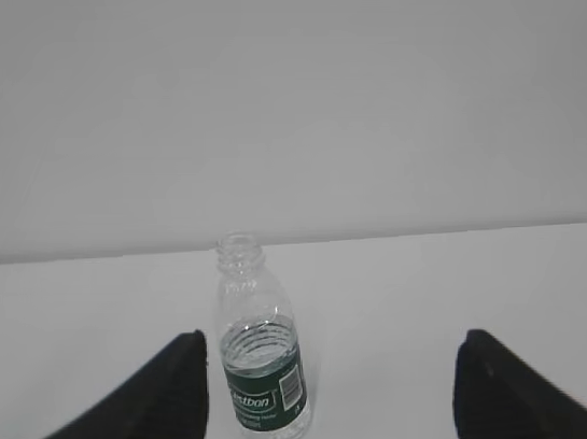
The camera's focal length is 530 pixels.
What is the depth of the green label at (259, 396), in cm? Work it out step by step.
True size ≈ 5.5 cm
Edge pixels: (233, 404), (304, 383)
Size in the image = √((304 - 233)² + (404 - 383)²) = 74 px
Distance from the camera = focal length · true size / size in the image = 530 · 5.5 / 74 = 39.4 cm
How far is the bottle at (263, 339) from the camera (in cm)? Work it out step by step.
True size ≈ 5.5 cm
Edge pixels: (220, 348), (296, 333)
Size in the image = √((296 - 220)² + (348 - 333)²) = 77 px
Distance from the camera = focal length · true size / size in the image = 530 · 5.5 / 77 = 37.9 cm
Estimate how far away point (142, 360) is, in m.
0.525
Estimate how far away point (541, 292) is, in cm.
55.2
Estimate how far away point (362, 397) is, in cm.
45.2
